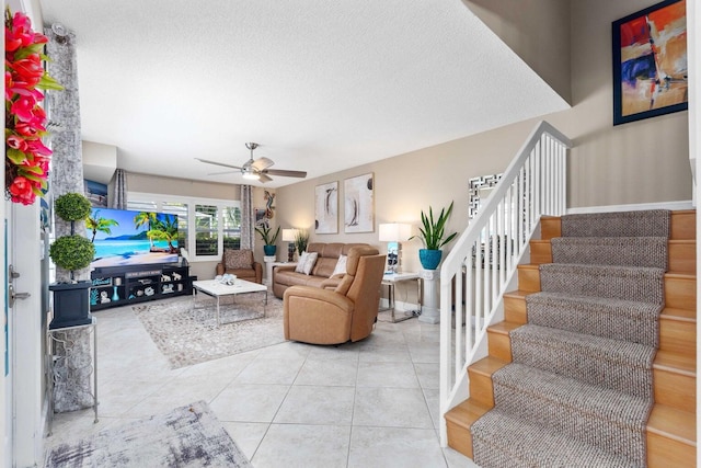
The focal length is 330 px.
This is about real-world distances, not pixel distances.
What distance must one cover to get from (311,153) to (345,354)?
2963 millimetres

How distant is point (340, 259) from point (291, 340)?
6.81 feet

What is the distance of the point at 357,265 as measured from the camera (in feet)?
10.3

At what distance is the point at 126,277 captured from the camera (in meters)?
5.27

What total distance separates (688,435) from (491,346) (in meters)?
0.88

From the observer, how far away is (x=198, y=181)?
6.89 metres

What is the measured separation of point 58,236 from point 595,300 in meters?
3.24

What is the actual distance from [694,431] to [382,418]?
4.61 ft

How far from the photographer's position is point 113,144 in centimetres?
439

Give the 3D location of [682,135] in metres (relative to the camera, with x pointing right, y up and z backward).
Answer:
(2.65, 0.79, -2.61)

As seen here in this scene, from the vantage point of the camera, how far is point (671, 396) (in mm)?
1440

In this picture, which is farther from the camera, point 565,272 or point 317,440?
point 565,272

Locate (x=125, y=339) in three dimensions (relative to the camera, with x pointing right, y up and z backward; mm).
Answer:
(-2460, -1149, -3582)

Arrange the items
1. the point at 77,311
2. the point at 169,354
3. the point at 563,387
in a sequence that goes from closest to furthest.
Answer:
the point at 563,387
the point at 77,311
the point at 169,354

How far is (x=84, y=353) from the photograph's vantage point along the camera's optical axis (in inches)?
82.2

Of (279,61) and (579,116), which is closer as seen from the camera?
(279,61)

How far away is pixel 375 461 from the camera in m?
1.64

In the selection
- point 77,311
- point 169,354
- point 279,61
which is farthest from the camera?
point 169,354

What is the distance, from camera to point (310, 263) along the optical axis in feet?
19.2

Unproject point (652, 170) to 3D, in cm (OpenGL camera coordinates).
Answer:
(255, 54, -277)

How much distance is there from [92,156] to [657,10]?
6251 millimetres

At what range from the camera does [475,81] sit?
2.69 meters

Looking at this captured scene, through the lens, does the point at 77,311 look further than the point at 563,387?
Yes
